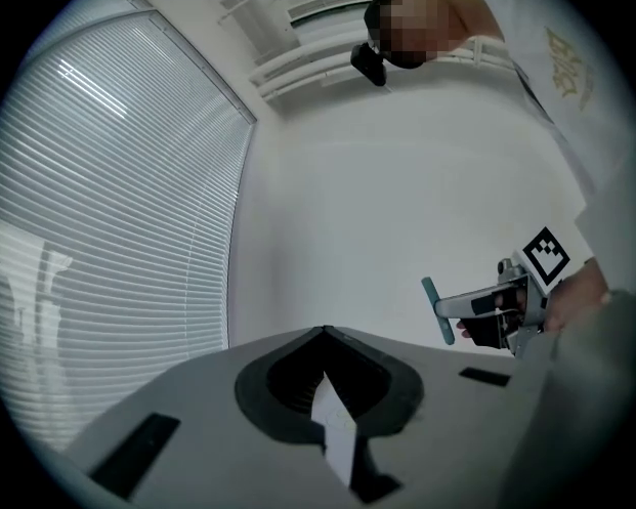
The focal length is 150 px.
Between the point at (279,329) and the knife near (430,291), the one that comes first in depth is the knife near (430,291).
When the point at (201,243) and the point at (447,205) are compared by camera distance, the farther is the point at (447,205).
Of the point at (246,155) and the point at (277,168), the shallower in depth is the point at (246,155).
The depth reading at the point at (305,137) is 103.4 cm.
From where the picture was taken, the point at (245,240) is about 67.7 cm away.
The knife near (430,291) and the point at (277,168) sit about 116.7 cm from each other.
